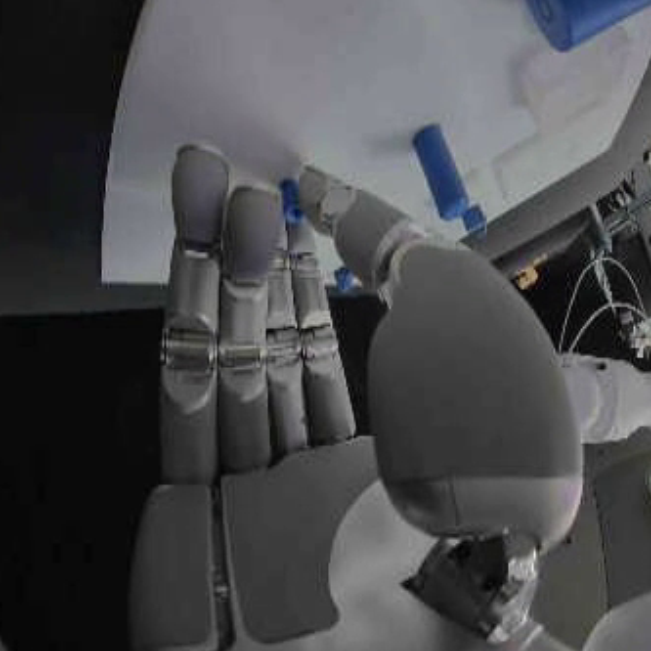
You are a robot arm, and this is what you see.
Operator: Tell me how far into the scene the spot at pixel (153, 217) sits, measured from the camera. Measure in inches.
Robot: 4.6 in
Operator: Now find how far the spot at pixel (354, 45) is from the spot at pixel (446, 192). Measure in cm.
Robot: 6.2 cm
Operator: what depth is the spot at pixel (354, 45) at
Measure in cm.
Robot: 7.1 cm
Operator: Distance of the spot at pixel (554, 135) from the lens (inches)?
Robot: 5.2 in
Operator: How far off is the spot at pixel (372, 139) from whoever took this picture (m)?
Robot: 0.119 m
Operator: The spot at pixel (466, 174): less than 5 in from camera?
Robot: no
